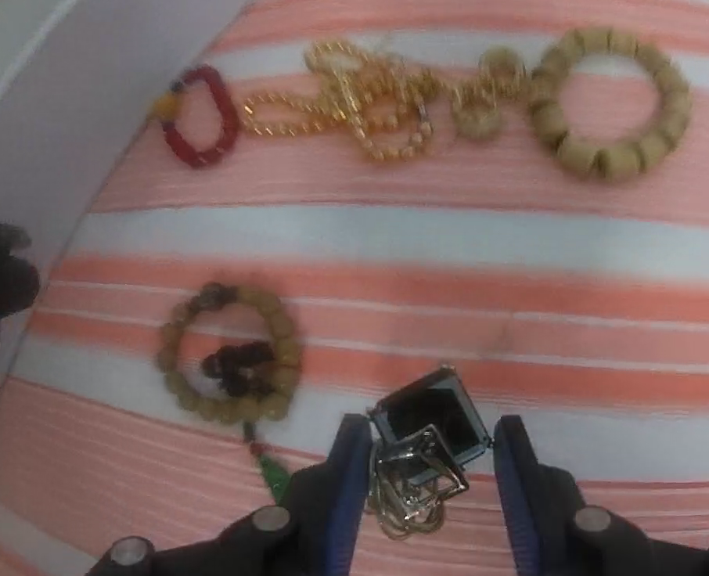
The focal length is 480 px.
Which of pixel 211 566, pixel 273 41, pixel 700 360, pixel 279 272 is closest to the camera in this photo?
pixel 211 566

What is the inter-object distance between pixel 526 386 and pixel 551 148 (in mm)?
104

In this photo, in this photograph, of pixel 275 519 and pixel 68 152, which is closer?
pixel 275 519

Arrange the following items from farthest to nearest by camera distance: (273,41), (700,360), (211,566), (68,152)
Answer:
(273,41), (68,152), (700,360), (211,566)

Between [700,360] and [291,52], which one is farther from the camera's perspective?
[291,52]

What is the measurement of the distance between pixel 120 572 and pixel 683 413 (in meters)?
0.18

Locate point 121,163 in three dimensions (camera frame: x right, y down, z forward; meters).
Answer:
(-0.147, -0.077, 0.267)

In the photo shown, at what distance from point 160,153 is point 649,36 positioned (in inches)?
11.11

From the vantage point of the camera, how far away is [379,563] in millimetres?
160

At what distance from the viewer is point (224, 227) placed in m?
0.23

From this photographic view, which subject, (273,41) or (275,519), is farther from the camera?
(273,41)

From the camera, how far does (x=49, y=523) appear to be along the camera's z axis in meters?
0.21

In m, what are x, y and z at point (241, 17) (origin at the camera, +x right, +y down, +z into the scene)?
(-0.082, -0.181, 0.282)

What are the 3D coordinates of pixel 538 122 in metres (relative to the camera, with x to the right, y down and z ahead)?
(0.079, -0.074, 0.193)

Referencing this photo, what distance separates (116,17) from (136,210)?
112mm

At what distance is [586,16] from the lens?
21.0 cm

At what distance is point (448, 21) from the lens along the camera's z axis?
0.23 meters

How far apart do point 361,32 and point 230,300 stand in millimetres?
163

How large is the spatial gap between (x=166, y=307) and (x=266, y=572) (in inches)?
7.04

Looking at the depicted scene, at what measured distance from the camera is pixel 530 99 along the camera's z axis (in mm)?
197

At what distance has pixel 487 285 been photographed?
0.18 m

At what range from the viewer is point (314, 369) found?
0.625 feet

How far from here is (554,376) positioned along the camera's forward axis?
0.16m
